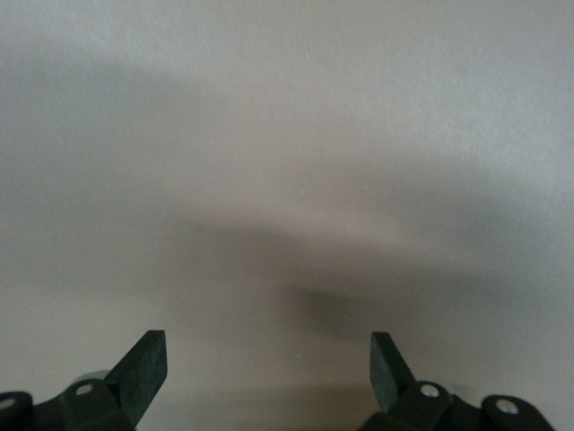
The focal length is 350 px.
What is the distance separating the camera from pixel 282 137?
21.1 centimetres

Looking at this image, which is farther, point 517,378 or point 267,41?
point 517,378

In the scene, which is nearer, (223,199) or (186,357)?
(223,199)

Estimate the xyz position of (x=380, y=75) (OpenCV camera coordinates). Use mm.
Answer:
(53, -83, 201)

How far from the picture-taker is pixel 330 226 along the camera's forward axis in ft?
0.75

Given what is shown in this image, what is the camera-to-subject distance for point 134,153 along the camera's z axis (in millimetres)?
214

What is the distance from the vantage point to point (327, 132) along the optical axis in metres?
0.21

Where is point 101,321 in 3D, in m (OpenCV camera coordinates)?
(-0.137, 0.074, 0.251)

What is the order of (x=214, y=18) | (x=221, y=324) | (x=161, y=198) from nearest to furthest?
(x=214, y=18) < (x=161, y=198) < (x=221, y=324)

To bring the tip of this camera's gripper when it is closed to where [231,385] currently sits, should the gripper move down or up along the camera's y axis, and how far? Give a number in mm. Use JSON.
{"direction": "down", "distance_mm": 67}

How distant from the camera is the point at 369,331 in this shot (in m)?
0.26

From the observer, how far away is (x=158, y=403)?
27.5cm

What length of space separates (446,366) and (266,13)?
0.27 m

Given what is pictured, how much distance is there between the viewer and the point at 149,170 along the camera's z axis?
0.22m

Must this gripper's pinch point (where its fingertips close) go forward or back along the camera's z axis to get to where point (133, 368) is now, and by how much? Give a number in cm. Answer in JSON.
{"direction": "back", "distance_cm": 4.5}

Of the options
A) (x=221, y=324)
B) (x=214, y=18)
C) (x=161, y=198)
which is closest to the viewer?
(x=214, y=18)

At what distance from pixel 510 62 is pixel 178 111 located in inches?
7.71

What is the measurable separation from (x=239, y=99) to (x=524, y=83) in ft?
0.55

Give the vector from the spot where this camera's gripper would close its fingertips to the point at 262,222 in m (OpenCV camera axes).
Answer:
(-0.008, -0.060, 0.064)

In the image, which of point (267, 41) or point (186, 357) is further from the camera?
point (186, 357)

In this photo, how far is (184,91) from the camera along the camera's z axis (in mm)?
203

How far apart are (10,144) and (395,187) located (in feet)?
0.79

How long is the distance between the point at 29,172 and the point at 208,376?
188mm

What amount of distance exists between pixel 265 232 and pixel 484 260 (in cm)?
15.1

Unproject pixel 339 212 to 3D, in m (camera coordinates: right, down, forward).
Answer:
(0.032, -0.005, 0.226)

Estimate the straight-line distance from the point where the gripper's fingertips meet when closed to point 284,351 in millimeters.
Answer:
102

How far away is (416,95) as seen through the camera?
20.4 centimetres
